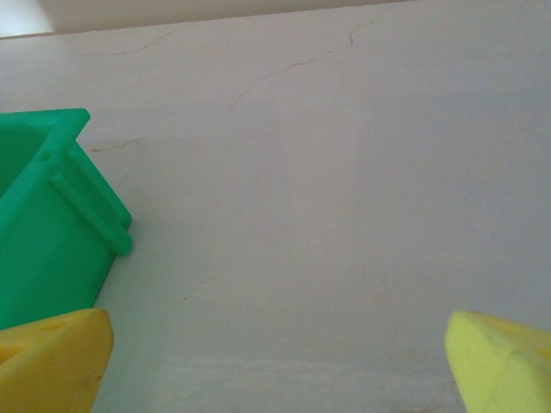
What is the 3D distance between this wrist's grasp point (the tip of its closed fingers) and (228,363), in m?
0.075

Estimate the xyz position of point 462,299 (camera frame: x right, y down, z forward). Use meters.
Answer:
(0.089, 0.044, 0.158)

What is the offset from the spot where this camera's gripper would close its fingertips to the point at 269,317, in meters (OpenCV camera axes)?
(-0.003, 0.021, 0.072)

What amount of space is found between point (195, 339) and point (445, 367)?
0.113 meters

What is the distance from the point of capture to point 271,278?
0.179 metres

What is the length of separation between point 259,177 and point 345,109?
9.2 cm

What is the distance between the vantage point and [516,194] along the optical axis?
0.192 m

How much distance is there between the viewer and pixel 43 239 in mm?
142

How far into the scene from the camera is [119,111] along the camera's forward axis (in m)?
0.304

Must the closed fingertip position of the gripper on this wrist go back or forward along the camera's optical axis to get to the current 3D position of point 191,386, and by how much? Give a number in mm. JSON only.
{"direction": "forward", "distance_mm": 57}

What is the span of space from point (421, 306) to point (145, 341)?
0.135m

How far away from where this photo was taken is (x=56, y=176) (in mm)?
143

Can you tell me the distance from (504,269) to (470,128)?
109mm

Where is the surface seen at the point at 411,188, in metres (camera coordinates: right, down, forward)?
(0.084, -0.011, 0.204)

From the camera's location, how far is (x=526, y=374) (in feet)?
0.214

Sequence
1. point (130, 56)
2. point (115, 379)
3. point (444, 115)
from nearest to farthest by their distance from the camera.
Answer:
point (115, 379), point (444, 115), point (130, 56)

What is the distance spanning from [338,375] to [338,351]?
10mm

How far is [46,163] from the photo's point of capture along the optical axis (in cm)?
14.0

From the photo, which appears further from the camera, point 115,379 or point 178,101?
point 178,101

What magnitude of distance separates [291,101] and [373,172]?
0.331ft

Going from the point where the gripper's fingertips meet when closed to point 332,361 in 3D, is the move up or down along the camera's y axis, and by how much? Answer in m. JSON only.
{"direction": "down", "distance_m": 0.035}

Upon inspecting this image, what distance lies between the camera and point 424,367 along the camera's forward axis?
14.3 cm

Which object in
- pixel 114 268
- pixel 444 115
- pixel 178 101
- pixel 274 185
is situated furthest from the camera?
pixel 178 101

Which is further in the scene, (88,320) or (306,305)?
(306,305)

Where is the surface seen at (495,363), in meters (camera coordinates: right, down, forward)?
(0.049, 0.035, 0.074)

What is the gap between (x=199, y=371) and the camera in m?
0.154

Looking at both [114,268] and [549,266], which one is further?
[114,268]
